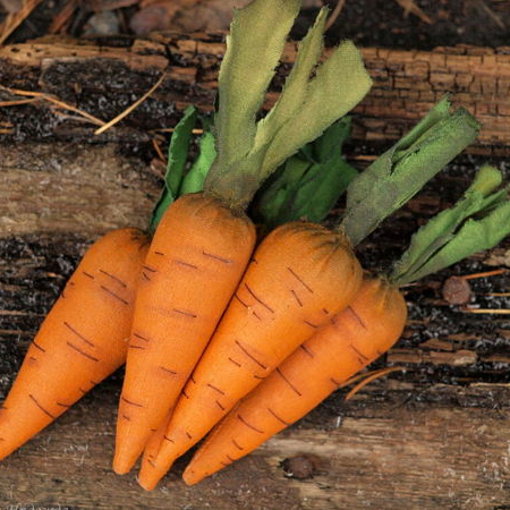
**How far back from the lens is the handmade toy vegetable at (303, 282), in mm? No need to be exact. Say it as you would aloud.**
four hundred seventy-nine millimetres

**Tell me the actual length of the handmade toy vegetable at (303, 282). (Unit: mm) No need to be exact. Say it as you would aloud.**
two hundred twelve millimetres

**How long is the pine needle at (130, 107) physically, in mm? No need to be exact. Say it as you would aloud.**
forty-four millimetres

